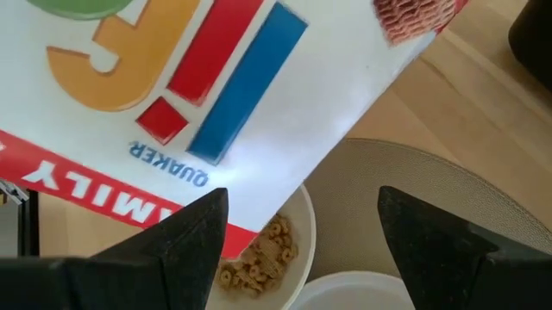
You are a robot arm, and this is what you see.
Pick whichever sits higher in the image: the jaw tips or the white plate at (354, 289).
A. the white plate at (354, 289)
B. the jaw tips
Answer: B.
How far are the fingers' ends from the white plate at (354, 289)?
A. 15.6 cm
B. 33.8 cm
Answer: A.
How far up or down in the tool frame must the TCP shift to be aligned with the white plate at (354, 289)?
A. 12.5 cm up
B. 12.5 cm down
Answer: B.
